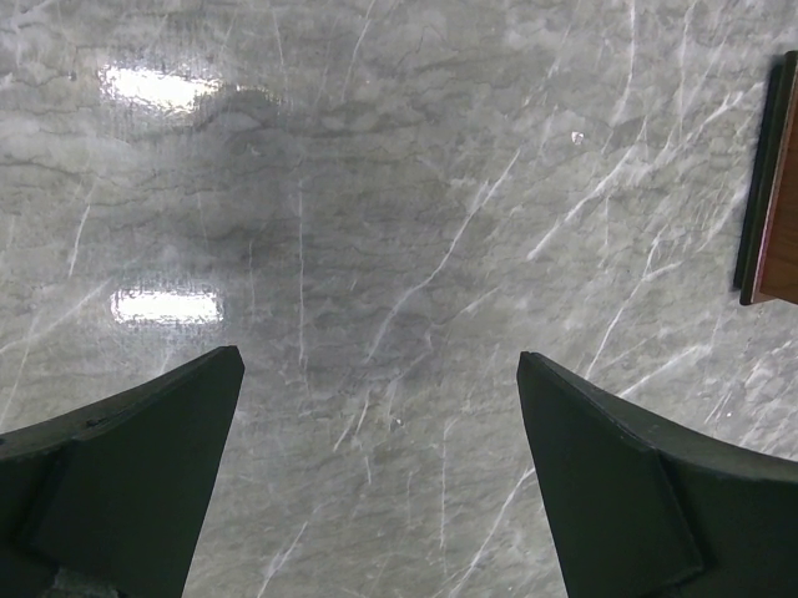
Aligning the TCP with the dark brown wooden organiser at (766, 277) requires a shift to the right.
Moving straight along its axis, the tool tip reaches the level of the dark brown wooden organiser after 12.4 centimetres.
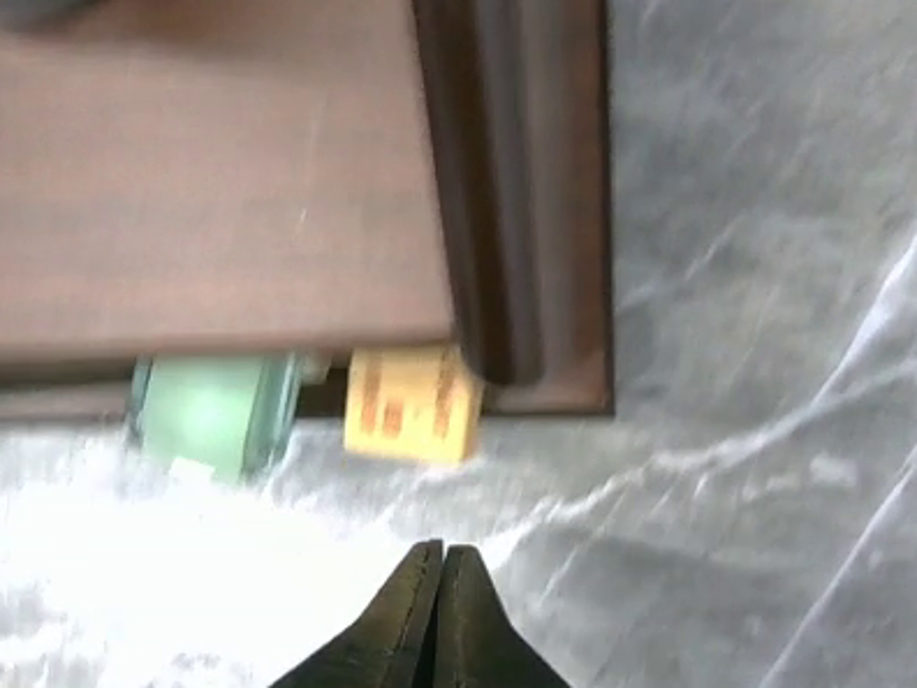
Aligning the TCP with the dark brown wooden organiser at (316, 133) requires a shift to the left.
